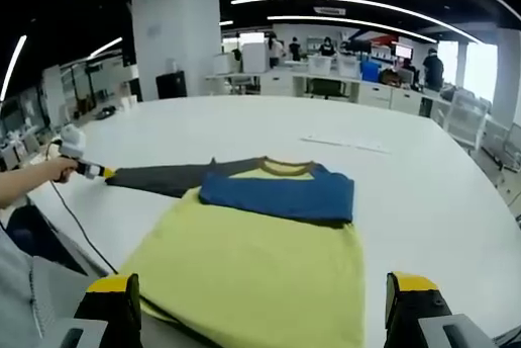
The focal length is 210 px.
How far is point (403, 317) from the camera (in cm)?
6.2
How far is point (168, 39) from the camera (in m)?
2.286
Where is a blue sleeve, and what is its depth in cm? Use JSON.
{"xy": [282, 197], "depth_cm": 41.5}
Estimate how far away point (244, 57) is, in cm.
227.8
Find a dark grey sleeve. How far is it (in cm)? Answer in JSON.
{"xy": [161, 177], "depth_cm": 50.6}
